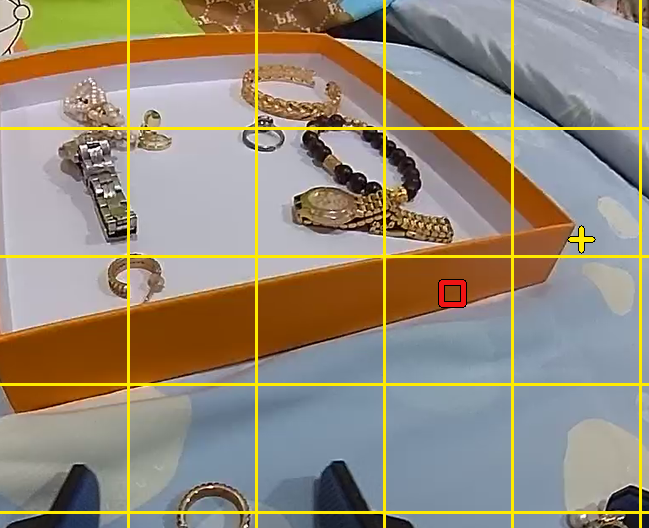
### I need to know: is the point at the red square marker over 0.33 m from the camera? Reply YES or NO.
NO

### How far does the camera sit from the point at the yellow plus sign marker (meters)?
It's roughly 0.249 m from the lens.

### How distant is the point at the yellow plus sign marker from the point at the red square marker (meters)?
Best guess: 0.119 m.

